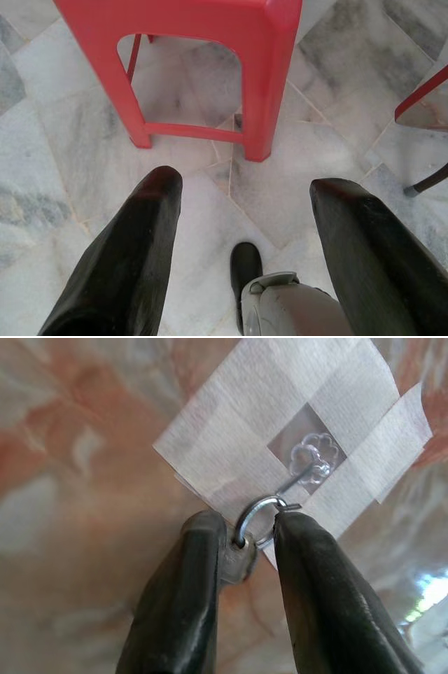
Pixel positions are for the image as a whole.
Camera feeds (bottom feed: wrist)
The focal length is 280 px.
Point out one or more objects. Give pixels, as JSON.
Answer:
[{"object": "small clear hook", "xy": [308, 467]}, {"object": "single key", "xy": [236, 557]}]

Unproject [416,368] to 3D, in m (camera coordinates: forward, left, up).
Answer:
(0.125, -0.086, 0.061)

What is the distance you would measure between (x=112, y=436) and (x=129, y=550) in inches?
1.83

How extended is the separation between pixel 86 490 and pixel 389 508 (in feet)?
0.506

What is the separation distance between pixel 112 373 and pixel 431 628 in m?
0.310

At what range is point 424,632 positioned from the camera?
246 millimetres

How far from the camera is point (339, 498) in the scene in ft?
0.466

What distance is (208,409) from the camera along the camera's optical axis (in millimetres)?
104

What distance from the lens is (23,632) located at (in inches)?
4.60

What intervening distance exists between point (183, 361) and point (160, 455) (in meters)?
0.033

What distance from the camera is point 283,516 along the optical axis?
0.109 m

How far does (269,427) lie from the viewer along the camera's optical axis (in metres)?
0.114

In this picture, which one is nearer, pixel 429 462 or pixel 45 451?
pixel 45 451

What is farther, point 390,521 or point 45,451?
point 390,521

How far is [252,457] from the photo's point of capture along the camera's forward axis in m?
0.117

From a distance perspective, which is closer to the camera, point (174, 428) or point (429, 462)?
point (174, 428)

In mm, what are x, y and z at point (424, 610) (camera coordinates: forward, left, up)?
(228, -163, -86)

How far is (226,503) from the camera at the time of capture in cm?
12.1
